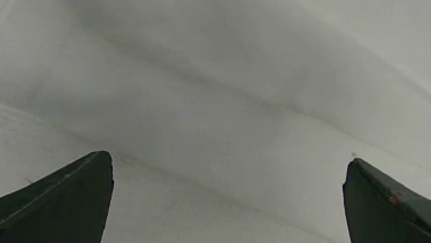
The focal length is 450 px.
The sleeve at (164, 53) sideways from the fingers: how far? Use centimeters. 2.6 centimeters to the left, more or less.
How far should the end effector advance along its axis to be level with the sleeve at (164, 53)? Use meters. I'd say 0.050 meters.
